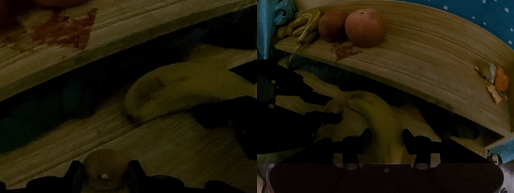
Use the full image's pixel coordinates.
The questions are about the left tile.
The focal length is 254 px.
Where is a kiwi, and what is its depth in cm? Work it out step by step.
Pixel: (104, 170)
Edges: (100, 190), (109, 149)
Size in the image = √((109 - 100)² + (190 - 149)²) = 42 px
True size ≈ 2.6 cm
Distance from the camera = focal length · true size / size in the image = 254 · 2.6 / 42 = 15.7 cm
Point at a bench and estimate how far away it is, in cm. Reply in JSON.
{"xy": [171, 153], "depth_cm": 18.2}
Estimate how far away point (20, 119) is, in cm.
17.3
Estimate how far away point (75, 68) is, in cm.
15.8
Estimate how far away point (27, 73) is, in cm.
14.5
